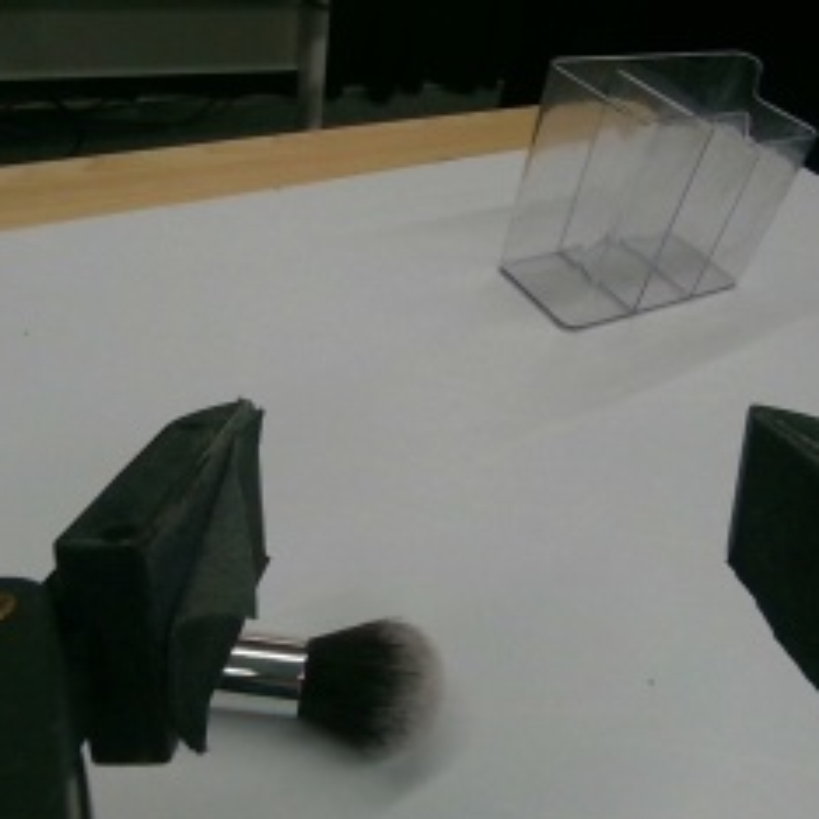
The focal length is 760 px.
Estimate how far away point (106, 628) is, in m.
0.069
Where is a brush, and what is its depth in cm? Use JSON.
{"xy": [348, 677], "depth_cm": 19.2}
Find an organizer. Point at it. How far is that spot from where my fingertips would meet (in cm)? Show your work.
Where the fingertips would meet: at (489, 471), depth ≈ 11.4 cm
Organizer: at (666, 155), depth ≈ 30.3 cm
Ahead = object depth - fingertip depth = 30.3 - 11.4 = 18.9 cm
Right of the fingertips ≈ 8.7 cm
Down from the fingertips ≈ -11.3 cm
Distance = √(ahead² + right² + down²) = √(18.9² + 8.7² + (-11.3)²) = 23.7 cm
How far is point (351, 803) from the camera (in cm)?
18.9
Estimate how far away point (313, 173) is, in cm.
47.1
